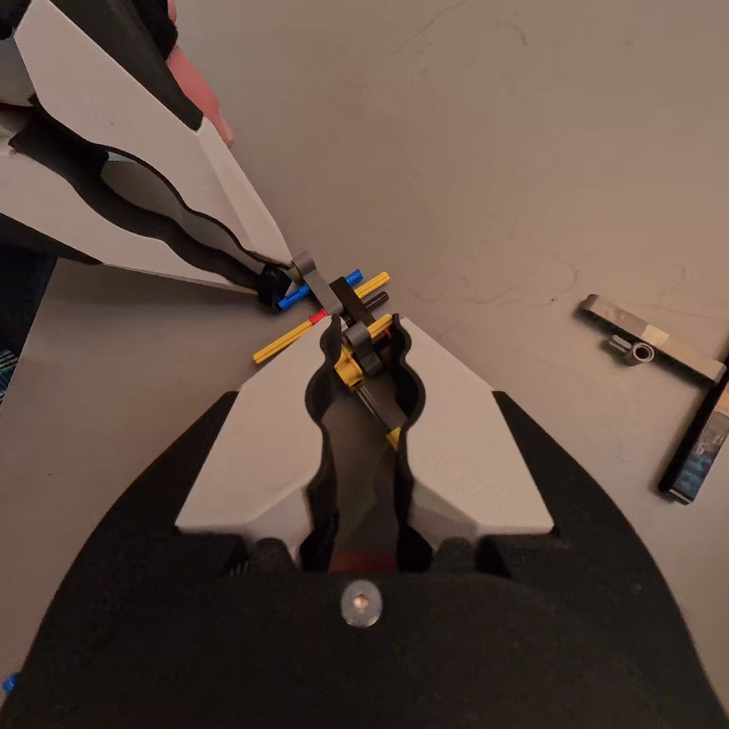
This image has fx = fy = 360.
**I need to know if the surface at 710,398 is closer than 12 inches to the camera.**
yes

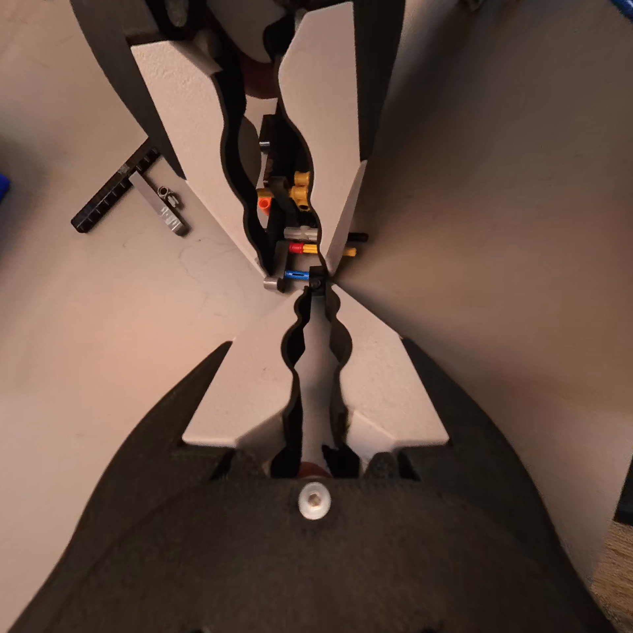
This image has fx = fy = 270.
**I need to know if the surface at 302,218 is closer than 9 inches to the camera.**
yes

